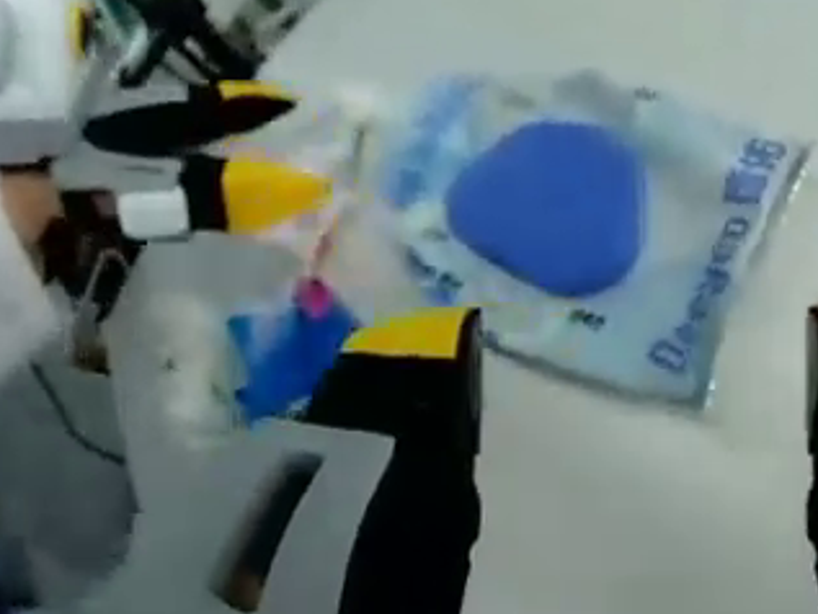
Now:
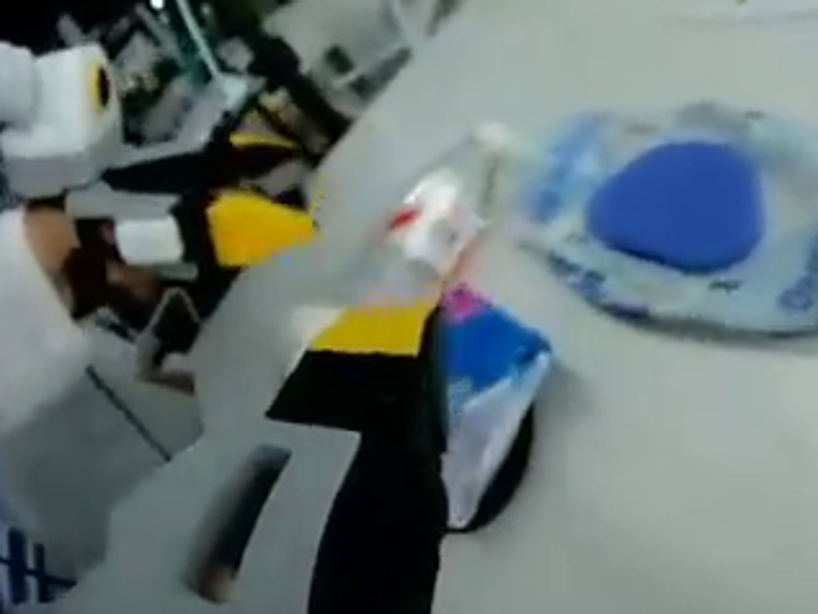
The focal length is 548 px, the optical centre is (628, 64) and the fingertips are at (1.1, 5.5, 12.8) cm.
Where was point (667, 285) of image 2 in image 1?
[523, 307]
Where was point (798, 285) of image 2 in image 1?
[674, 335]
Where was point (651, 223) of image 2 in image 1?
[513, 224]
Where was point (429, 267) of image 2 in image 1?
[292, 251]
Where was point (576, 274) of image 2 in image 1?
[431, 278]
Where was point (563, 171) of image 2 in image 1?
[428, 147]
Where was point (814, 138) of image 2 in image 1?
[711, 131]
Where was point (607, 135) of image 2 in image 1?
[480, 105]
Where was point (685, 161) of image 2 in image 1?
[560, 146]
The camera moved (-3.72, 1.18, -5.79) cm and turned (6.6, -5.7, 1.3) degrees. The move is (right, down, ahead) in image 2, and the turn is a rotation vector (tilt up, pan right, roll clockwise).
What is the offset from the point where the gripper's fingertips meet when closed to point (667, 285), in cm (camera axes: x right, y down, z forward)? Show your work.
Same point in image 1: (523, 307)
Lens distortion: large, but it has little effect on this depth
With the camera's turn undone = (523, 307) rotated by (-6.6, 5.7, -1.3) degrees = (581, 385)
Shift in y = 385 - 285 = 100 px
Pixels from centre = 385 - 64 = 321 px
Depth = (focal length * move down - pixels from centre * move ahead) / shift = (548 * 1.18 - 321 * (-5.79)) / 100 = (646.64 - (-1858.59)) / 100 = 2505.23 / 100 = 25.1 cm
Right of the camera: about 1.9 cm
Down from the camera: about 10.7 cm
Offset = (right, down, depth) - fingertips = (1.9, 10.7, 25.1) - (1.1, 5.5, 12.8) = (0.8, 5.2, 12.3) cm
If I closed now, would that point be between the fingertips? no
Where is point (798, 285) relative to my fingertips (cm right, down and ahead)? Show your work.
Same point in image 1: (674, 335)
Lens distortion: large, but it has little effect on this depth
With the camera's turn undone = (674, 335) rotated by (-6.6, 5.7, -1.3) degrees = (742, 422)
Shift in y = 422 - 285 = 137 px
Pixels from centre = 422 - 64 = 358 px
Depth = (focal length * move down - pixels from centre * move ahead) / shift = (548 * 1.18 - 358 * (-5.79)) / 137 = (646.64 - (-2072.82)) / 137 = 2719.46 / 137 = 19.9 cm
Right of the camera: about 6.8 cm
Down from the camera: about 8.8 cm
Offset = (right, down, depth) - fingertips = (6.8, 8.8, 19.9) - (1.1, 5.5, 12.8) = (5.7, 3.3, 7.1) cm
If I closed now, would that point be between the fingertips? no
